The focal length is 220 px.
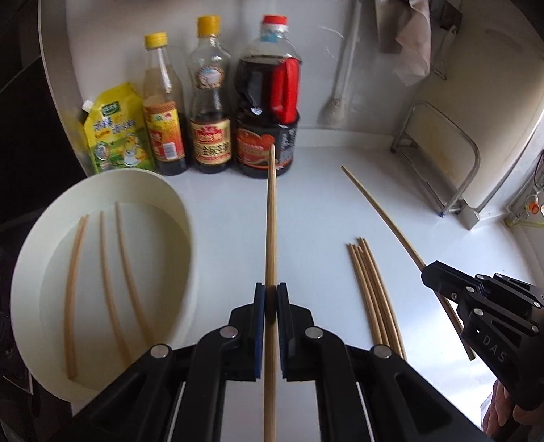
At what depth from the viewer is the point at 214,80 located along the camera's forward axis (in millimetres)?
244

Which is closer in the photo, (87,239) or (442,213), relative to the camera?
(87,239)

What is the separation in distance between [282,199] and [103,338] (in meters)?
0.313

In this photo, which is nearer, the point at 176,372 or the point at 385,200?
the point at 176,372

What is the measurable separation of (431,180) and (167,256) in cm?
51.8

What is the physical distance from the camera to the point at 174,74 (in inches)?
9.68

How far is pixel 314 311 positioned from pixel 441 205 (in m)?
0.348

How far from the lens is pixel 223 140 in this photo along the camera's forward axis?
32.3cm

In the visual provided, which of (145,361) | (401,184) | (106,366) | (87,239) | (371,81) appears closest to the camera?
(145,361)

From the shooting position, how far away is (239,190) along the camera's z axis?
1.142ft

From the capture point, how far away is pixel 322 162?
1.362 ft

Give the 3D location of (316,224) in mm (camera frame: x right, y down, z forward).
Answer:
(64, 5, 317)

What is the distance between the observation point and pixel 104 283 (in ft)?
0.667

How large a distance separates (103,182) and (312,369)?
1.101 feet

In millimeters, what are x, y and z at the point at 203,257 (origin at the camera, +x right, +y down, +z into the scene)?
(-87, 45, 270)

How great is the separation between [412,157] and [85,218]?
2.193 ft

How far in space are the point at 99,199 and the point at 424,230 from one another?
0.544 metres

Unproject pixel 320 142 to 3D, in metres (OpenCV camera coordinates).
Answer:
(0.103, -0.168, 0.443)

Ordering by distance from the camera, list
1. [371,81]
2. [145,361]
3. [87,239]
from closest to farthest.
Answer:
[145,361] → [87,239] → [371,81]

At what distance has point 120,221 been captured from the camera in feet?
0.844

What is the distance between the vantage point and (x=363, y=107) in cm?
39.5

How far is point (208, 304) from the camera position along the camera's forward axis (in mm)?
232

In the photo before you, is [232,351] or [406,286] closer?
[232,351]
